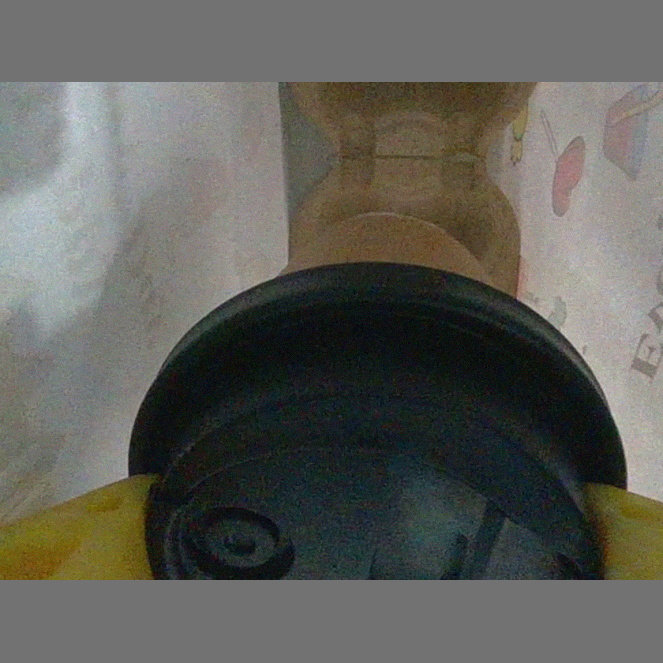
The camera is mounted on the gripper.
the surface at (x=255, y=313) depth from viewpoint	80 millimetres
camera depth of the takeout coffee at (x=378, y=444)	68 millimetres
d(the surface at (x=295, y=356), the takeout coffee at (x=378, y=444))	17 millimetres
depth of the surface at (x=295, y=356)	76 millimetres
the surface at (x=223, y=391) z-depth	79 millimetres
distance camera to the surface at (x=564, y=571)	73 millimetres
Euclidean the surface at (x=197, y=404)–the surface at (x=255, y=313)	17 millimetres
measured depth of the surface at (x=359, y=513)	76 millimetres
